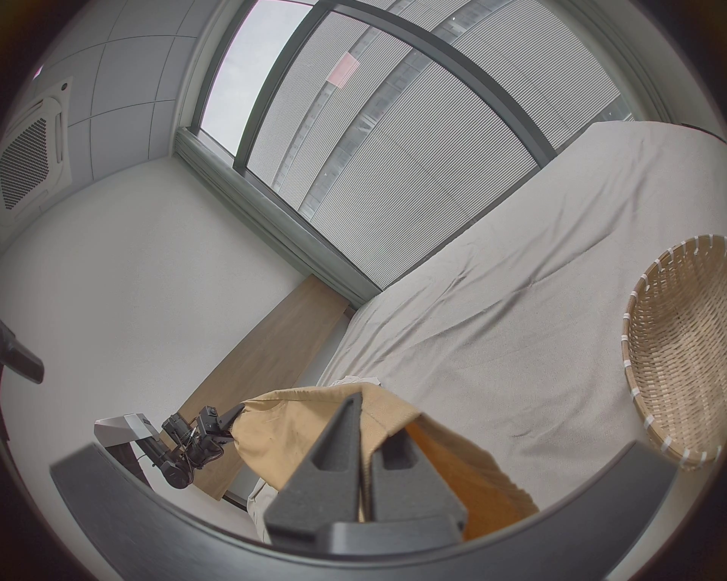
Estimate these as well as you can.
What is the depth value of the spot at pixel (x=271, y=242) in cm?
147.7 centimetres
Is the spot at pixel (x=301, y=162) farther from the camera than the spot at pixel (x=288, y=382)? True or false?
True
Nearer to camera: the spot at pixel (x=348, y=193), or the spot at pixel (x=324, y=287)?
The spot at pixel (x=348, y=193)
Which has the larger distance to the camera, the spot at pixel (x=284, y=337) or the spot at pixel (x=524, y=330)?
The spot at pixel (x=284, y=337)
